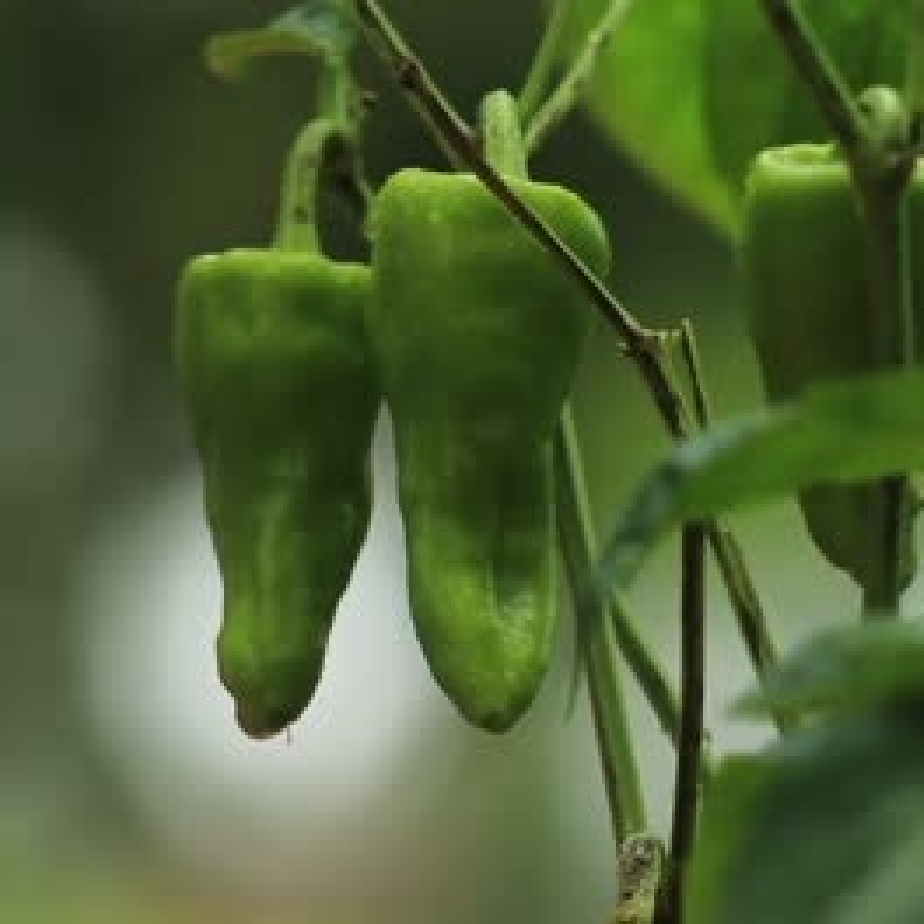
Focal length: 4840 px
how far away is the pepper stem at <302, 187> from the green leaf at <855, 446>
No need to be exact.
8 inches.
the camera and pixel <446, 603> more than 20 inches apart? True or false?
True.
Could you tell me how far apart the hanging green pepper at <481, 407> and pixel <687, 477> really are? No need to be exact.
7 inches.
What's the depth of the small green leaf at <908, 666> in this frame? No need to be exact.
23 inches.
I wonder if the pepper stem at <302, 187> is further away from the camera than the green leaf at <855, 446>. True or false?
True.
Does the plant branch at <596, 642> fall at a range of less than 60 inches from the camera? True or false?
True.
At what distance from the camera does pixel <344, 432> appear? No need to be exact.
32 inches.
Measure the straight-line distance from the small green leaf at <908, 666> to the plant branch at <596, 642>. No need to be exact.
8 inches.
